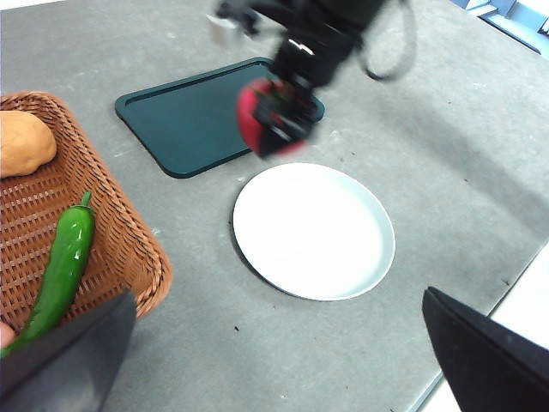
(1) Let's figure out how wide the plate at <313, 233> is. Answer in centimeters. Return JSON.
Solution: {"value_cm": 18.8}
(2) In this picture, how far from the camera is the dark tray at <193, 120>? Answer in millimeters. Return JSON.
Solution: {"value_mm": 533}
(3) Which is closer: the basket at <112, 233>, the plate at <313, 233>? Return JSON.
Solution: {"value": "basket"}
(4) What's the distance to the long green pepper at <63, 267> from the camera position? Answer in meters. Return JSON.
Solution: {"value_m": 0.337}
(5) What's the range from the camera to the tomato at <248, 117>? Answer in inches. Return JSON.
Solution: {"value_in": 16.3}
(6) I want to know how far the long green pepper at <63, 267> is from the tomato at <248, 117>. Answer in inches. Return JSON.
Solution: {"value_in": 8.9}
